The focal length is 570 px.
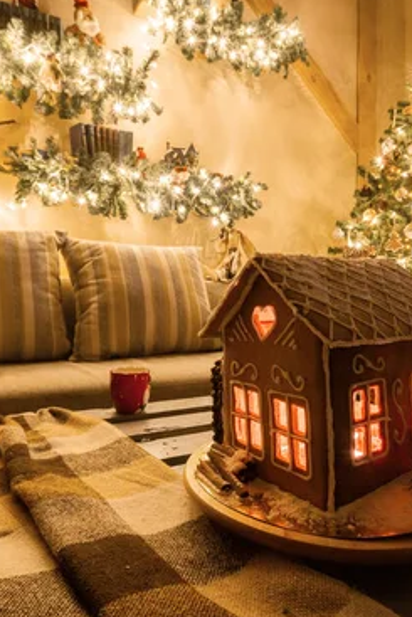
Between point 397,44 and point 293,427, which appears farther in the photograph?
point 397,44

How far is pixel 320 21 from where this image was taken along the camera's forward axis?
345 cm

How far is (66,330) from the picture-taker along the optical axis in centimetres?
212

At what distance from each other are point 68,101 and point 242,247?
1.08 metres

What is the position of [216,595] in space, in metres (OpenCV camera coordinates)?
(0.01, 0.27, 0.52)

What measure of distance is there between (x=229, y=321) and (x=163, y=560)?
316 mm

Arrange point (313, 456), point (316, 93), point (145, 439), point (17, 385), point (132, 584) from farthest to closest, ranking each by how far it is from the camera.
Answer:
point (316, 93), point (17, 385), point (145, 439), point (313, 456), point (132, 584)

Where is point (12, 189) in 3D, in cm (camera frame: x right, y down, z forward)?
(-83, -52, 252)

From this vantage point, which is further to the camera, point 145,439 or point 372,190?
point 372,190

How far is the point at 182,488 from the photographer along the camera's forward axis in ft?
2.58

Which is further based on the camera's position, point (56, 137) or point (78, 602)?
point (56, 137)

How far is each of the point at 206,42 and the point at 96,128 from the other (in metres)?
0.79

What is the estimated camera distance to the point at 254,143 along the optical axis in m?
3.17

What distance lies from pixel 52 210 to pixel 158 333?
920mm

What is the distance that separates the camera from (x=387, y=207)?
2.82m

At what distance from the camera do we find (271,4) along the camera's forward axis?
3229 mm

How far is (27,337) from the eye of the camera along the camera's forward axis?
1918mm

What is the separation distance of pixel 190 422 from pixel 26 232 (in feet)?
3.94

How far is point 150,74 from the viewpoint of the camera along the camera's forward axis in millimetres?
2811

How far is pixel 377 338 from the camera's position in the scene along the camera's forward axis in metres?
0.63

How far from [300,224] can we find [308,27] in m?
1.20

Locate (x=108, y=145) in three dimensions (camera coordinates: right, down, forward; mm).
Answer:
(-434, -730, 2576)

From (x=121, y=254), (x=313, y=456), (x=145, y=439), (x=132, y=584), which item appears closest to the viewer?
(x=132, y=584)
